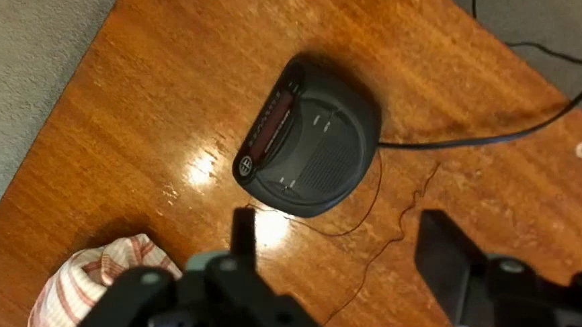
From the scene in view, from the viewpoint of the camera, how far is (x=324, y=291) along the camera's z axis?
0.526 meters

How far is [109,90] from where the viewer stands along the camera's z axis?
48.4 centimetres

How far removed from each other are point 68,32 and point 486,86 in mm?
1175

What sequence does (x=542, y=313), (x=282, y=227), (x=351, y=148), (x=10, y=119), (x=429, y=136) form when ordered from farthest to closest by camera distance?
(x=10, y=119)
(x=282, y=227)
(x=429, y=136)
(x=351, y=148)
(x=542, y=313)

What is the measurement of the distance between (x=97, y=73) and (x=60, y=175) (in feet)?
0.414

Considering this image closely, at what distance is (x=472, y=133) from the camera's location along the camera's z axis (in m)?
0.460

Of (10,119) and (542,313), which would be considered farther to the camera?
(10,119)

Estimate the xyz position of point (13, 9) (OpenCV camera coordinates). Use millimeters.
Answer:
(-750, -416, 1287)

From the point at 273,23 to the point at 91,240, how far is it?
1.035 feet

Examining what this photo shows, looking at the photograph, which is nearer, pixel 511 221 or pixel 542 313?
pixel 542 313

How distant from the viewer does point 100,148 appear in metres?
0.505

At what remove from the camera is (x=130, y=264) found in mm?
501

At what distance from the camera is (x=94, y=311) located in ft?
0.324

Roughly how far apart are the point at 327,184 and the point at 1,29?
1.262 metres

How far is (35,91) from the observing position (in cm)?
136.0

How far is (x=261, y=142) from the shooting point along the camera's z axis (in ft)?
1.487

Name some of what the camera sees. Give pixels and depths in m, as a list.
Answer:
- clock [317, 144]: 0.428 m

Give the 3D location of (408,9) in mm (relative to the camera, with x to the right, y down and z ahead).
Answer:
(98, -130, 435)
